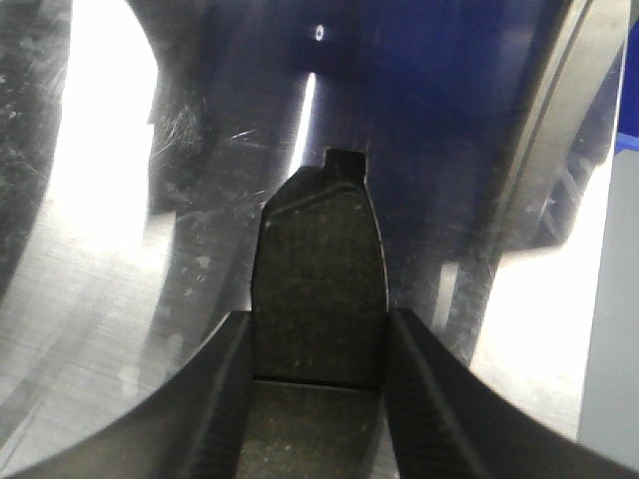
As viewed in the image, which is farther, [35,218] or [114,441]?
[35,218]

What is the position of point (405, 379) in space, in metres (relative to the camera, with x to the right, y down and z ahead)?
(0.018, 0.032, 0.101)

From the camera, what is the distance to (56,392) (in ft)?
1.14

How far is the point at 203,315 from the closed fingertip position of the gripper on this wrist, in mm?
253

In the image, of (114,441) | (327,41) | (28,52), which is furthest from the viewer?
(28,52)

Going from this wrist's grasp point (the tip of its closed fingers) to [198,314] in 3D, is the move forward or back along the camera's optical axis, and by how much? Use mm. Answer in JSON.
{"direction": "forward", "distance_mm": 238}

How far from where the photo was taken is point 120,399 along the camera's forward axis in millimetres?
340

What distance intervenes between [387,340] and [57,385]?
1.038ft

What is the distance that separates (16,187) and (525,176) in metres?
0.41

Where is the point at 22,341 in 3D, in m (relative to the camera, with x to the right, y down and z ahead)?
(-0.215, 0.086, 0.364)

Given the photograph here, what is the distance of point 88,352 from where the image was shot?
35.5 centimetres

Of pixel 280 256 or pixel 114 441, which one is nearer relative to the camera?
pixel 114 441

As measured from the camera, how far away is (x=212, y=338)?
99 millimetres

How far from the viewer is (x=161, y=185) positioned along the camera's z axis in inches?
15.92

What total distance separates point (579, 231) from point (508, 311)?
0.263 ft

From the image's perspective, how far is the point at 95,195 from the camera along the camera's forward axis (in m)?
0.41

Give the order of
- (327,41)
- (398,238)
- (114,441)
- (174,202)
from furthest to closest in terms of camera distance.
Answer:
(327,41), (174,202), (398,238), (114,441)

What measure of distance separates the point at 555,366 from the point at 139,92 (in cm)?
39.8

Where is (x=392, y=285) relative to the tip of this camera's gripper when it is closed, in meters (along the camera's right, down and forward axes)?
(0.053, 0.014, 0.231)

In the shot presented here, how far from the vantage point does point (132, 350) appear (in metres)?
0.35

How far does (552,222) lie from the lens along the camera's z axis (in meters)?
0.36

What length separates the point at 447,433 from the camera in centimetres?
7.7

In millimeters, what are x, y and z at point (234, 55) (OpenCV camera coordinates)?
(-76, -154, 451)

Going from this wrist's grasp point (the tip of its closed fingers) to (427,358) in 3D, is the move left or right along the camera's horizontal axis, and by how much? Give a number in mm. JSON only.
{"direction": "right", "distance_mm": 21}

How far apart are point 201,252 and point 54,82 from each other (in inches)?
9.28

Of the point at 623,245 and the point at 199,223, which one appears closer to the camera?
the point at 199,223

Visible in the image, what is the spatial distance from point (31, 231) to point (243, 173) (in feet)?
0.58
